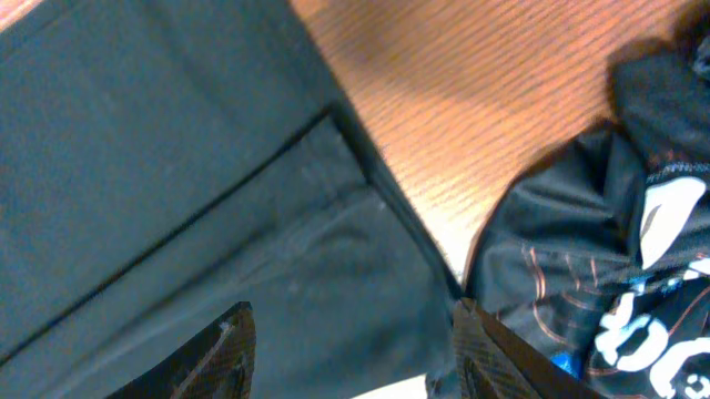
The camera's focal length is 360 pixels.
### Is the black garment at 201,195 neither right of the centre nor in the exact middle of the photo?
Yes.

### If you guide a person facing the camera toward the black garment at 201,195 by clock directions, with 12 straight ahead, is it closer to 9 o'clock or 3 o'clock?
3 o'clock.

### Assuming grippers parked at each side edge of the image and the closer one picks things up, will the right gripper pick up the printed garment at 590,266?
Yes.

